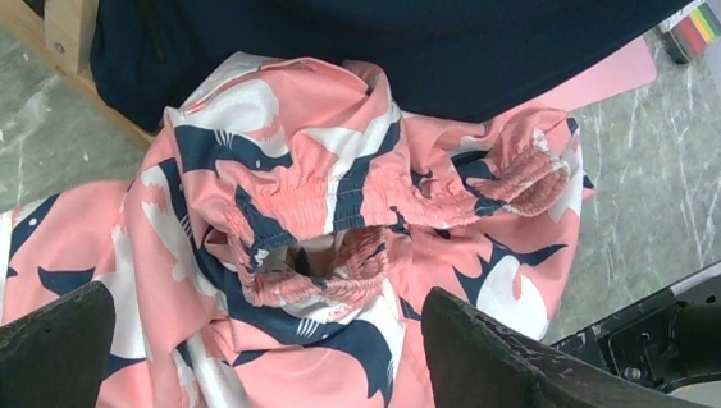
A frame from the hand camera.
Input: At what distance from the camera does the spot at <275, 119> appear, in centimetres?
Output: Approx. 25.3cm.
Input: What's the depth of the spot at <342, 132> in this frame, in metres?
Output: Approx. 0.263m.
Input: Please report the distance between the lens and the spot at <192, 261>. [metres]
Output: Approx. 0.269m.
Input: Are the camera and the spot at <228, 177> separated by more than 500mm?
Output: No.
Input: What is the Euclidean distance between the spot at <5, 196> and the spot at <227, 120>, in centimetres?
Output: Approx. 15.3cm.
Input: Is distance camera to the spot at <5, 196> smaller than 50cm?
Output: Yes.
